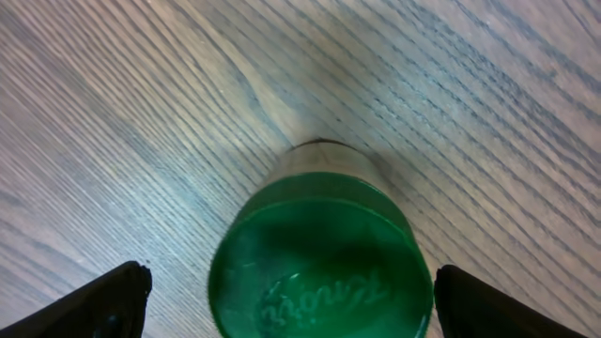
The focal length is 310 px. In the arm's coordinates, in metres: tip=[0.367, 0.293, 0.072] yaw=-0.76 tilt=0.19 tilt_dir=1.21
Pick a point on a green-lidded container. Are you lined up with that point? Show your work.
Green-lidded container: pixel (319, 258)
Where the gripper would land: (297, 279)
Offset right in the image ≈ 0.007 m
Offset up in the image ≈ 0.015 m
Image right, in the arm's axes = (cos(yaw), sin(yaw)) = (cos(-0.76), sin(-0.76)) = (0.725, -0.689)
Image up, in the arm's axes = (-sin(yaw), cos(yaw)) = (0.689, 0.725)
Move = offset right × image right + offset up × image up = 0.007 × (0.725, -0.689) + 0.015 × (0.689, 0.725) = (0.015, 0.006) m
Target = tip + move = (0.367, 0.293) + (0.015, 0.006) = (0.382, 0.299) m
Length of the move = √(0.015² + 0.006²) = 0.016 m
Lined up (within 0.02 m)? 0.016 < 0.02, so yes
